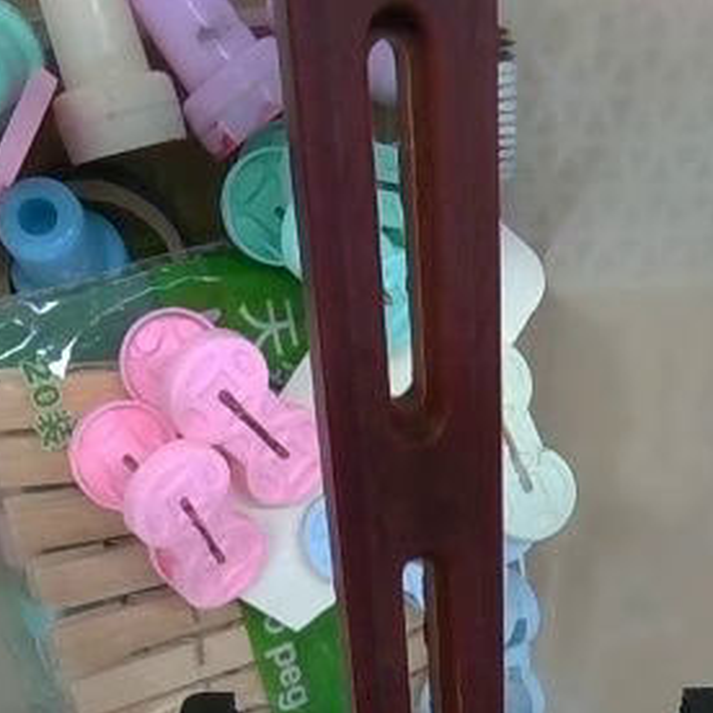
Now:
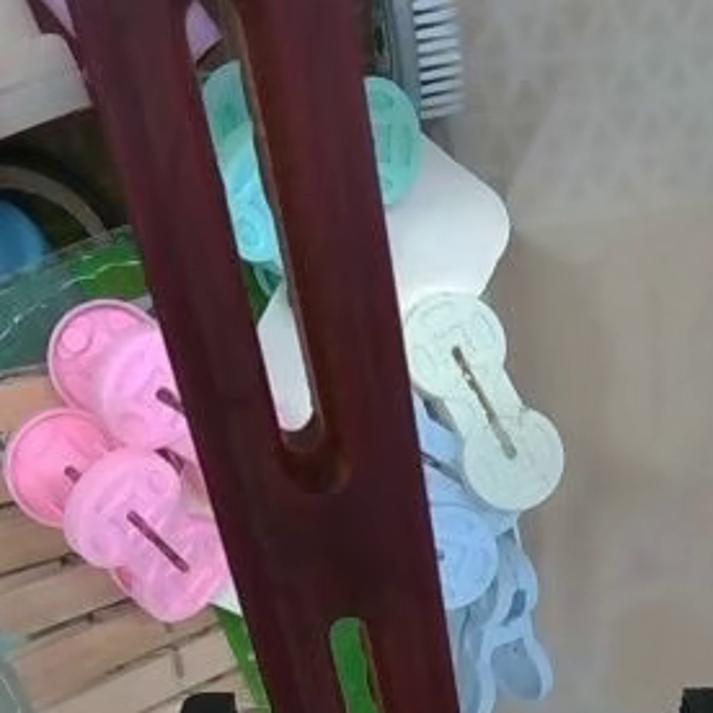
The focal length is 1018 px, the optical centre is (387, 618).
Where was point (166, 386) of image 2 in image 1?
[228, 388]
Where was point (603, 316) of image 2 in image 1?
[619, 376]
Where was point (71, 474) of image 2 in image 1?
[128, 461]
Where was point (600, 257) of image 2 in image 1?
[621, 322]
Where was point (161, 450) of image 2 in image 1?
[217, 446]
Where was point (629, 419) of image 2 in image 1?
[634, 474]
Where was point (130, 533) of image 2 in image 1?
[180, 518]
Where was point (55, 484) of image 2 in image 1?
[113, 469]
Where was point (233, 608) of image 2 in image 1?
[259, 604]
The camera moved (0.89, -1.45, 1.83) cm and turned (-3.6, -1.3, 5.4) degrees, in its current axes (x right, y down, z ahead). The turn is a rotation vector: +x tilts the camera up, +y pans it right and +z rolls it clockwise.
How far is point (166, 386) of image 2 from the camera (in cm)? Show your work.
Match in image 1: (228, 388)
Lens distortion: small
Without the rotation = (228, 388) rotated by (3.6, 1.3, -5.4) degrees = (225, 336)
Parallax in x = 225 − 166 = 59 px
Pixels from centre = 225 − 387 = -162 px
Depth = (focal length × move right − pixels from centre × move ahead) / parallax = (1018 × 0.89 − (-162) × 1.83) / 59 = (906.02 − (-296.46)) / 59 = 1202.48 / 59 = 20.4 cm
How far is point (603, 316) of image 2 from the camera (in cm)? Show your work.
Match in image 1: (619, 376)
Lens distortion: small
Without the rotation = (619, 376) rotated by (3.6, 1.3, -5.4) degrees = (620, 283)
Parallax in y = 283 − 316 = -33 px
Pixels from centre = 283 − 618 = -335 px
Depth = (focal length × move down − pixels from centre × move ahead) / parallax = (1018 × (-1.45) − (-335) × 1.83) / (-33) = (-1476.1 − (-613.05)) / (-33) = -863.05 / (-33) = 26.2 cm
